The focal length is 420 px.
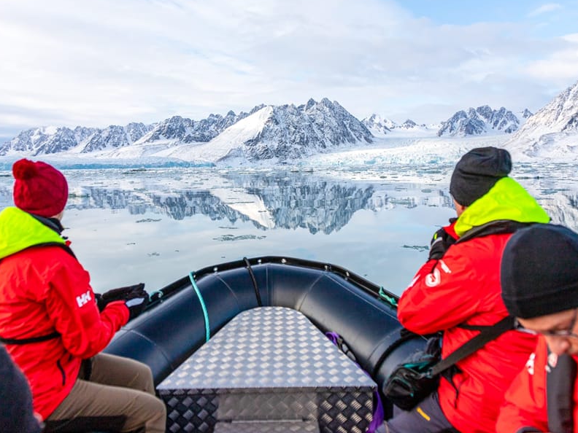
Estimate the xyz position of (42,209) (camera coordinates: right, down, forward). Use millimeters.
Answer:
(-1140, -32, 1868)

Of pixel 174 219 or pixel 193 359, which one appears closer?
pixel 193 359

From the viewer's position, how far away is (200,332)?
2907mm

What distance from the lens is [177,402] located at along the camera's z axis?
7.17ft

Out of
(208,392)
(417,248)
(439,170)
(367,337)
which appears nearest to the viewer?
(208,392)

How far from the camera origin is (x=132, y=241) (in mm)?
7438

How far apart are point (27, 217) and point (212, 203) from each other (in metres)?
11.7

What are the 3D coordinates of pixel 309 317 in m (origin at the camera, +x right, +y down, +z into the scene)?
(0.16, 0.79, 3.28)

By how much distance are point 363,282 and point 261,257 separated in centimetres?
97

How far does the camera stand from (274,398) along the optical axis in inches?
88.2

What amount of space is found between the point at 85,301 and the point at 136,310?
1.10 meters

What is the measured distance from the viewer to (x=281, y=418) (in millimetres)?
2311

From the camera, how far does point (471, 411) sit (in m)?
1.64

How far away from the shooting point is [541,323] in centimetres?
95

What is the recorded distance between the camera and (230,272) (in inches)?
143

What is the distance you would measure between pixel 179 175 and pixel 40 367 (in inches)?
1282

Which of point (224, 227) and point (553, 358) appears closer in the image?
point (553, 358)

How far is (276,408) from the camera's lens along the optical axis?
2.27 metres

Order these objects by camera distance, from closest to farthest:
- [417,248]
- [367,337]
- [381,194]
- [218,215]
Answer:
[367,337]
[417,248]
[218,215]
[381,194]

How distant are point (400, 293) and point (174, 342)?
277 cm

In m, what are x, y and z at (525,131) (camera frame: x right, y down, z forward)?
(40.87, -14.76, 74.70)

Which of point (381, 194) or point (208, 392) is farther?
point (381, 194)

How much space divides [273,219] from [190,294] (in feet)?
22.8
